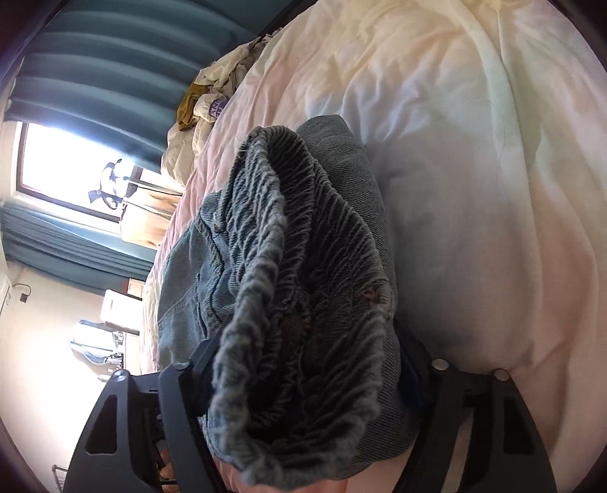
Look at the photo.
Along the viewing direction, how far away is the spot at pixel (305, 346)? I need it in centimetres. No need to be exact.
About 8 cm.

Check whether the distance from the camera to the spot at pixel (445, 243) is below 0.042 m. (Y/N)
N

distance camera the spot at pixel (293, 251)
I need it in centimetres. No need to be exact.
The camera is 9 cm from the spot at pixel (293, 251).

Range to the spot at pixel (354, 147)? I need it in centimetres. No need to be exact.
Estimated at 13 cm.

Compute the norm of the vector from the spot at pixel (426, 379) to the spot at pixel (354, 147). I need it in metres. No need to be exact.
I get 0.13 m.

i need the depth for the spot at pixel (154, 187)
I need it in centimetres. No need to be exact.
106 cm or so.

